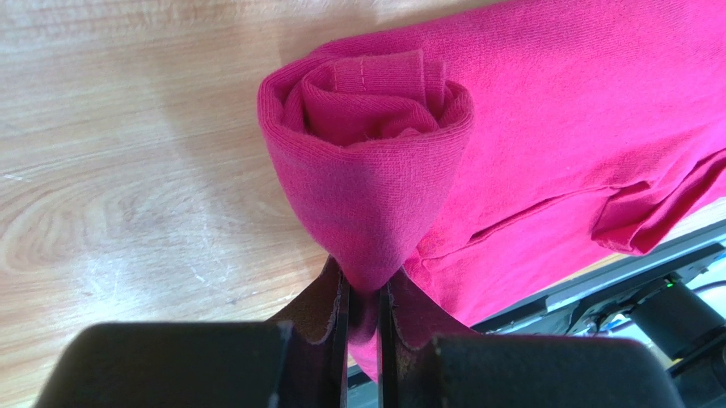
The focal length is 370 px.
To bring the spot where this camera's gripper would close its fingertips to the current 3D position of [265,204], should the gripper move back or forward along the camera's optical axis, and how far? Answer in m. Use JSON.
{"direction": "back", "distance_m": 0.022}

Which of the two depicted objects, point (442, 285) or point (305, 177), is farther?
point (442, 285)

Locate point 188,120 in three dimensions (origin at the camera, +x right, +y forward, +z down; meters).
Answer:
(-0.048, 0.098, -0.023)

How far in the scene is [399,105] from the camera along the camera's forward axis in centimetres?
9.7

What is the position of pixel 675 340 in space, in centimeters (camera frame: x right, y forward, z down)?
(29.6, 35.0, 12.8)

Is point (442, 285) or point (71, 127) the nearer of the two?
point (71, 127)

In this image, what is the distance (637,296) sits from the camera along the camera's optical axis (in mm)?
376

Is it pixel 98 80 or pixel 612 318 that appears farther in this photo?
pixel 612 318

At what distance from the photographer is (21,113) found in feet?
0.270

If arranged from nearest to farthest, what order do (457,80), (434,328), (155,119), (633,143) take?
(434,328) < (155,119) < (457,80) < (633,143)

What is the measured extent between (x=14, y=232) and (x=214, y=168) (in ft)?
0.181

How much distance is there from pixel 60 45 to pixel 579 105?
16.3 centimetres

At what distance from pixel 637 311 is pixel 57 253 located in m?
0.474

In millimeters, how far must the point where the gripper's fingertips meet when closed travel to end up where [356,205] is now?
60

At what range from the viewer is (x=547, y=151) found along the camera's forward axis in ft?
0.518

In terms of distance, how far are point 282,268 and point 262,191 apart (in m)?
0.044

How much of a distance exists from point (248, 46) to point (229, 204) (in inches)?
2.06

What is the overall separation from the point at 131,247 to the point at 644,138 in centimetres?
22.4

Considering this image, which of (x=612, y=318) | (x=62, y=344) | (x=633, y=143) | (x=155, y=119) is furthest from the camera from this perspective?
(x=612, y=318)

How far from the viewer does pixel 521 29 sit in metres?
0.112

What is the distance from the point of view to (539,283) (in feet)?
0.852

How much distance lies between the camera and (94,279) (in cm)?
12.1

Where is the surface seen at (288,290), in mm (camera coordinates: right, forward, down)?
(-36, 166, 37)

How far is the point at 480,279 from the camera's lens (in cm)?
21.8

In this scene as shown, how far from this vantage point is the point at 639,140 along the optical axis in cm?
17.6

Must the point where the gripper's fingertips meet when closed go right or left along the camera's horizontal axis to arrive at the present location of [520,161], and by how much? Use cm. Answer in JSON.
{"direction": "right", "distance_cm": 6.5}

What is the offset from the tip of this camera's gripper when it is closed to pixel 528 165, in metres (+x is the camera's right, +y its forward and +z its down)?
(0.070, 0.010, -0.037)
